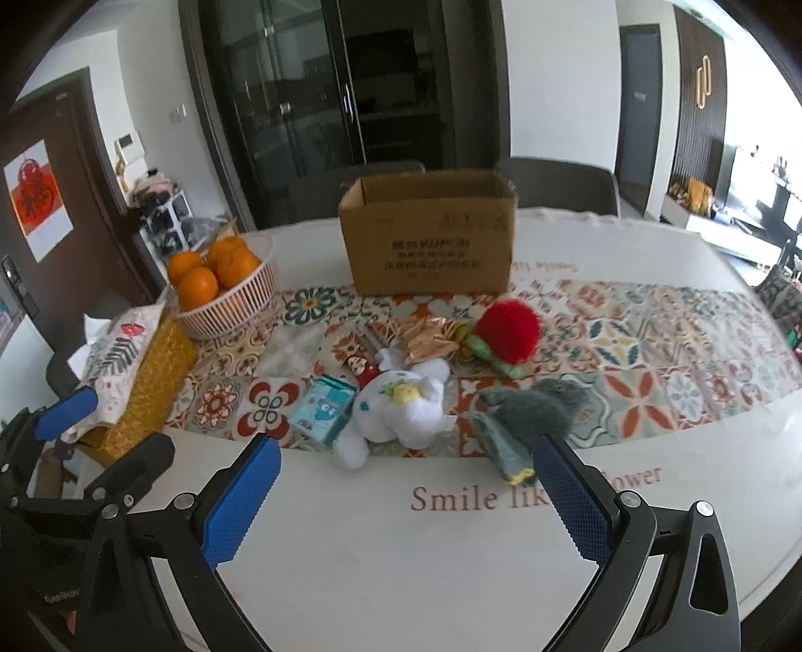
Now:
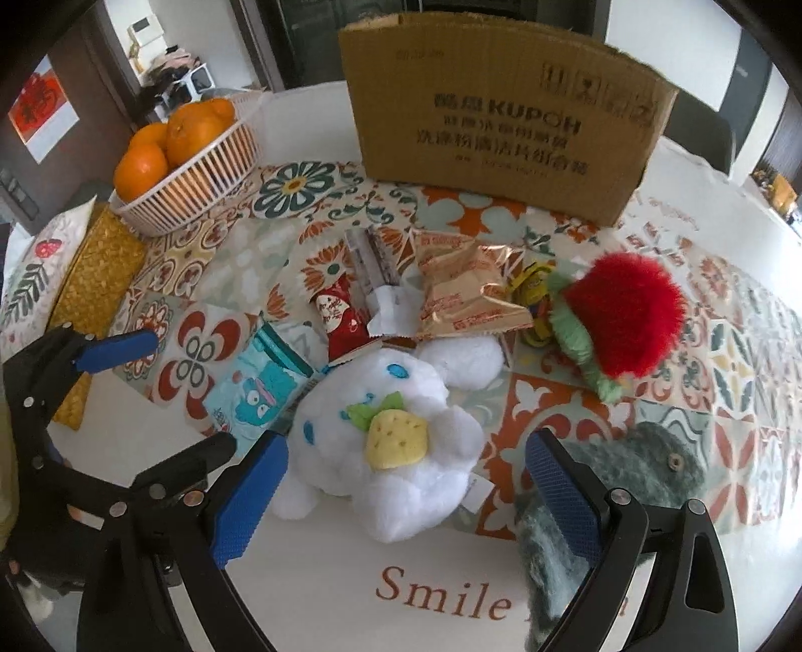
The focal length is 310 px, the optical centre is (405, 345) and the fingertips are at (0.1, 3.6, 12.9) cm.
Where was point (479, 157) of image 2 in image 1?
[420, 272]
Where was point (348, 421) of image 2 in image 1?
[383, 394]
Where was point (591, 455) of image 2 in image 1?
[508, 396]
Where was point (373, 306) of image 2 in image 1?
[379, 358]
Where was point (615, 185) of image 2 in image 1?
[497, 268]
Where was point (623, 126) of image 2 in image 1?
[491, 234]
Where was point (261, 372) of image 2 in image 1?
[327, 394]
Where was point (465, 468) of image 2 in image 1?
[438, 399]
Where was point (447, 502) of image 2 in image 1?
[435, 415]
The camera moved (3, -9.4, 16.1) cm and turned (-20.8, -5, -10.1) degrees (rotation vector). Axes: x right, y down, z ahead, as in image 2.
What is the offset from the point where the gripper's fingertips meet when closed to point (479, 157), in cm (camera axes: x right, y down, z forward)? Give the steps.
Match in image 1: (420, 272)
Lens distortion: too large to triangulate
Depth: about 20.1 cm
Right of the camera: about 5.7 cm
Down from the camera: about -14.4 cm
From the fingertips = (right, down, depth) - fingertips = (5.7, -14.4, 20.1) - (0.1, 3.6, 12.9) = (5.6, -18.0, 7.2) cm
Between the fingers? no
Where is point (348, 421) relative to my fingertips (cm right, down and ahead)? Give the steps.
Match in image 1: (383, 394)
Lens distortion: small
Without the rotation = (383, 394) rotated by (20.8, 5, 10.1) degrees = (412, 278)
Disparity in y = 278 - 421 = -143 px
Pixels from centre = 278 - 345 = -67 px
Depth = (focal length * move down - pixels from centre * move ahead) / disparity = (310 * (-9.4) - (-67) * 16.1) / (-143) = (-2914 - (-1078.7)) / (-143) = -1835.3 / (-143) = 12.8 cm
Right of the camera: about -2.5 cm
Down from the camera: about 3.3 cm
From the fingertips = (right, down, depth) - fingertips = (-2.5, 3.3, 12.8) - (0.1, 3.6, 12.9) = (-2.6, -0.3, -0.1) cm
Between the fingers? maybe
